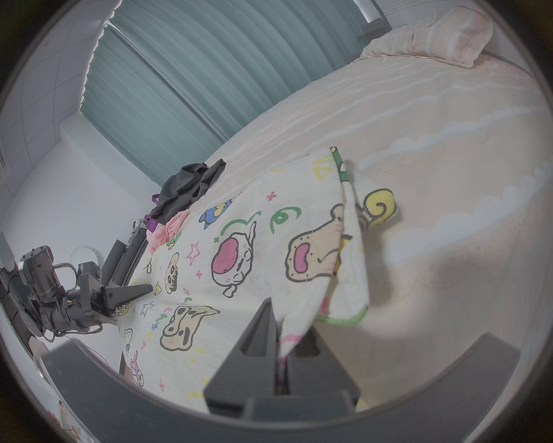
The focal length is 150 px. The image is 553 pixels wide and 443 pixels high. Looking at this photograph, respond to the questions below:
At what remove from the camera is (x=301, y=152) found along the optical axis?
181 mm

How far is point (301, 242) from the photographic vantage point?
72mm

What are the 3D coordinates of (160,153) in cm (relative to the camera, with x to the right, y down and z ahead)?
(-161.1, -95.4, 163.3)

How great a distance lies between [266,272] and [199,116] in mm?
1832

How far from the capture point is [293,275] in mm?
67

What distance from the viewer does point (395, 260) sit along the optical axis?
0.201 feet

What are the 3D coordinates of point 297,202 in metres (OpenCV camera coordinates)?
(0.012, -0.011, 0.085)

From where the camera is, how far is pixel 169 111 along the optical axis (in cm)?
120.3

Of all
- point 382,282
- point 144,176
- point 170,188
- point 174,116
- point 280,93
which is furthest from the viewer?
point 144,176

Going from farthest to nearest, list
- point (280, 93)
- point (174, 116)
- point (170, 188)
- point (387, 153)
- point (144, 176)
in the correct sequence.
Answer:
point (144, 176), point (174, 116), point (280, 93), point (170, 188), point (387, 153)

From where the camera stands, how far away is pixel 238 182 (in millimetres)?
254

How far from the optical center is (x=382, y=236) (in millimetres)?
72

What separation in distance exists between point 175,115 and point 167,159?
2.258ft

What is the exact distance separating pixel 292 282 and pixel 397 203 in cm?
7.7

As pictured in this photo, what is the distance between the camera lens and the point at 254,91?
3.528 ft

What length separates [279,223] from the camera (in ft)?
0.283

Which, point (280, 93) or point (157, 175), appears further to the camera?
point (157, 175)

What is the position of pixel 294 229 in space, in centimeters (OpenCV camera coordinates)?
(1.0, 0.4, 7.8)

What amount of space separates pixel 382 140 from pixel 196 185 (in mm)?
499

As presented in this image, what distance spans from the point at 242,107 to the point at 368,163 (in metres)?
1.571

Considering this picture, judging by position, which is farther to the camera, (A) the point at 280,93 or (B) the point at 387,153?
(A) the point at 280,93

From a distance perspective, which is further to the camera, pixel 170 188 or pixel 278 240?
pixel 170 188

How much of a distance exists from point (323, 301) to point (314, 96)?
1.725 ft
